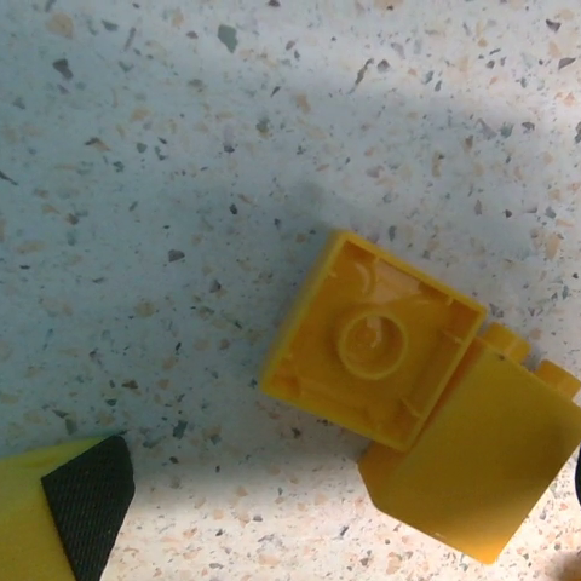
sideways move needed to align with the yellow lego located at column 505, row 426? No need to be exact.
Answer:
Right 0.03m
